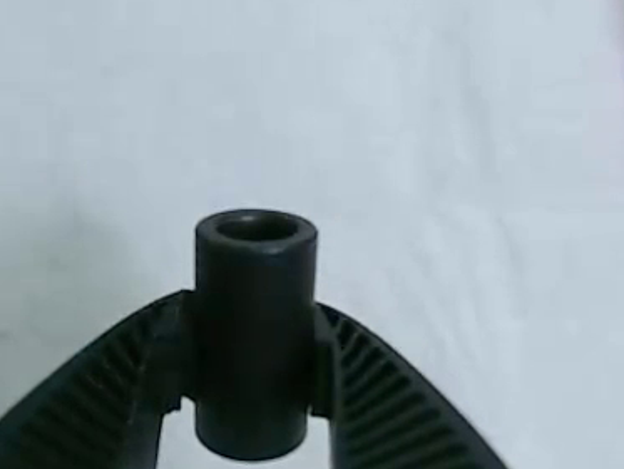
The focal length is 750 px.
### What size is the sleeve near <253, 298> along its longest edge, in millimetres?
It's 43 mm long.

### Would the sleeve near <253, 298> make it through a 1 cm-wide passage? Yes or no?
No

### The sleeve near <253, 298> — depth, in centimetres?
Roughly 12.1 cm.

